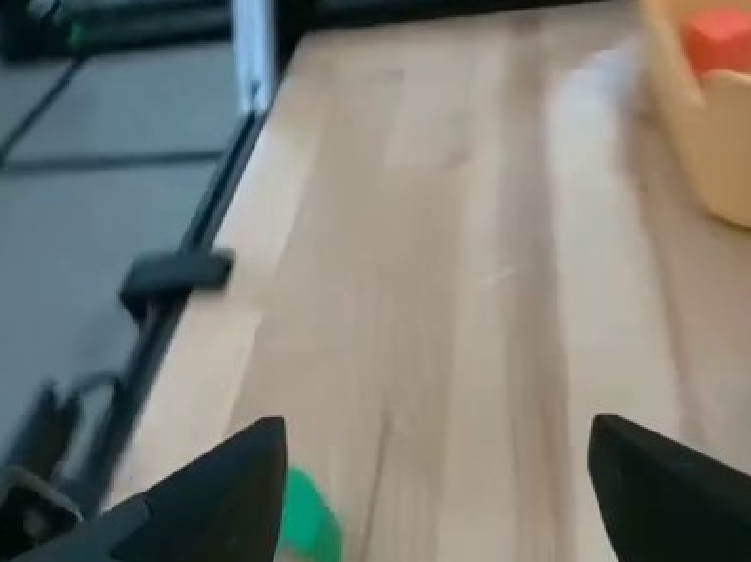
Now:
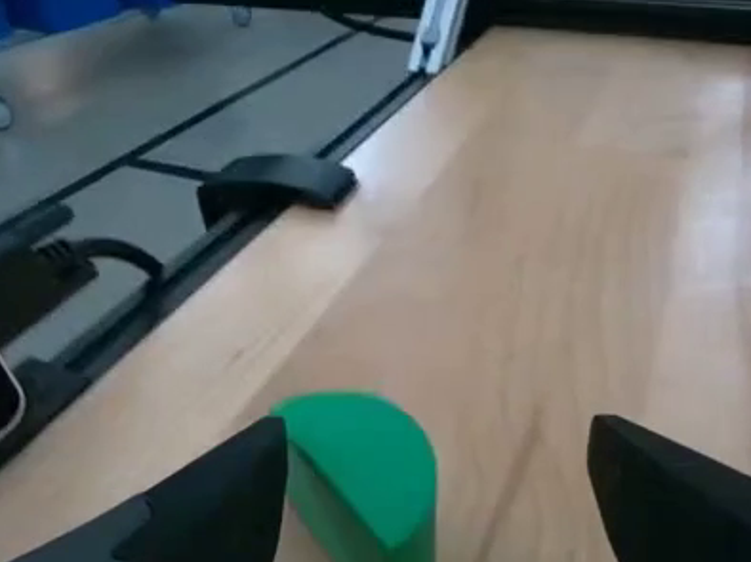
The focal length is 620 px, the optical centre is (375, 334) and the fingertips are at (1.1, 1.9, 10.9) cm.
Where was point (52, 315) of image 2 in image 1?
[68, 448]
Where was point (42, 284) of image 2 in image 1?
[59, 435]
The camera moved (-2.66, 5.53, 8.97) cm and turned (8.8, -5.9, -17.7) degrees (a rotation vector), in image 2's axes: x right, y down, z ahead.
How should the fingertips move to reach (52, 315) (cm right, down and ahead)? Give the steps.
Same point in image 1: (68, 448)
Lens distortion: small
With the camera's turn undone = (68, 448) rotated by (-8.8, 5.9, 17.7) degrees = (102, 451)
Parallax in y = 451 − 315 = 136 px
Pixels from centre = 451 − 334 = 117 px
Depth = (focal length × move down − pixels from centre × move ahead) / parallax = (620 × 5.53 − 117 × 8.97) / 136 = (3428.6 − 1049.49) / 136 = 2379.11 / 136 = 17.5 cm
Right of the camera = (x − centre x) × depth / focal length = (52 − 375) × 17.5 / 620 = -9.1 cm
Down from the camera = (y − centre y) × depth / focal length = (315 − 334) × 17.5 / 620 = -0.5 cm
From the fingertips = (right, down, depth) − fingertips = (-9.1, -0.5, 17.5) − (1.1, 1.9, 10.9) = (-10.2, -2.4, 6.6) cm
Between the fingers? no
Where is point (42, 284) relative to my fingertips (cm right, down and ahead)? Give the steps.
Same point in image 1: (59, 435)
Lens distortion: small
With the camera's turn undone = (59, 435) rotated by (-8.8, 5.9, 17.7) degrees = (99, 436)
Parallax in y = 436 − 284 = 152 px
Pixels from centre = 436 − 334 = 102 px
Depth = (focal length × move down − pixels from centre × move ahead) / parallax = (620 × 5.53 − 102 × 8.97) / 152 = (3428.6 − 914.94) / 152 = 2513.66 / 152 = 16.5 cm
Right of the camera = (x − centre x) × depth / focal length = (42 − 375) × 16.5 / 620 = -8.9 cm
Down from the camera = (y − centre y) × depth / focal length = (284 − 334) × 16.5 / 620 = -1.3 cm
From the fingertips = (right, down, depth) − fingertips = (-8.9, -1.3, 16.5) − (1.1, 1.9, 10.9) = (-10.0, -3.2, 5.6) cm
Between the fingers? no
